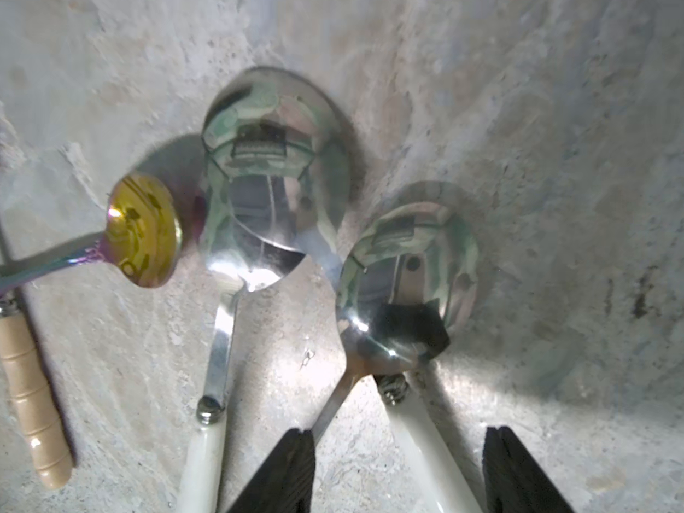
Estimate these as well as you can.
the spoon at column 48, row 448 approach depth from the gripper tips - 4 centimeters
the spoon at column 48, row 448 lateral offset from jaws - 14 centimeters left
